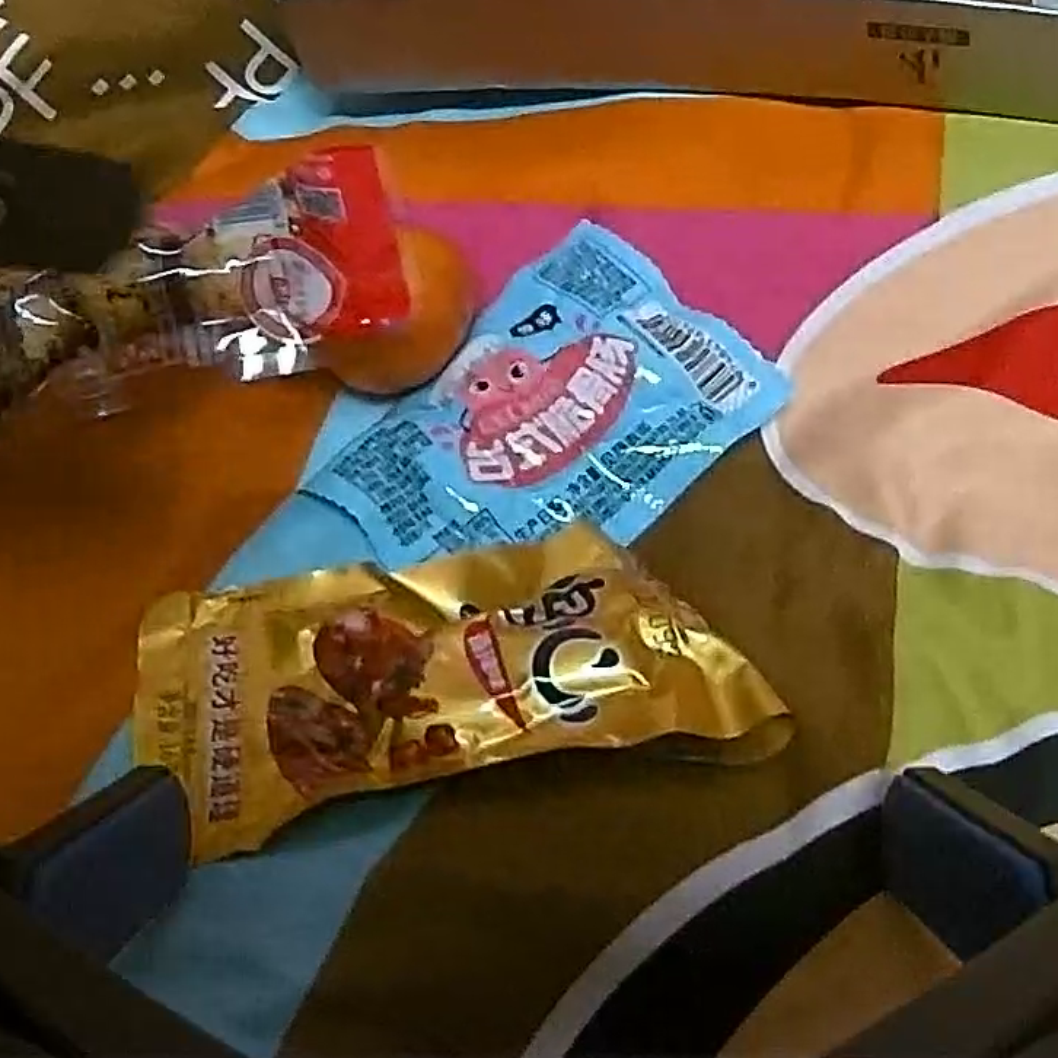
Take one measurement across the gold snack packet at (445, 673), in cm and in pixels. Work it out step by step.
Actual size ≈ 9.7 cm
Edges: (133, 741), (703, 617)
Apparent size = sqrt((703 - 133)^2 + (741 - 617)^2) = 583 px
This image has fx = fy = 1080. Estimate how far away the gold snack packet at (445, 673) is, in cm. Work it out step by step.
Depth = focal length * actual size / apparent size = 1080 * 9.7 / 583 = 18.0 cm
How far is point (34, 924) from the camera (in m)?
0.074
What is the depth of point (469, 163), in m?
0.257
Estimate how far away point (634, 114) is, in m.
0.255
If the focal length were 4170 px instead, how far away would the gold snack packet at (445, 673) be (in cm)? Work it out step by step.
Depth = focal length * actual size / apparent size = 4170 * 9.7 / 583 = 69.4 cm
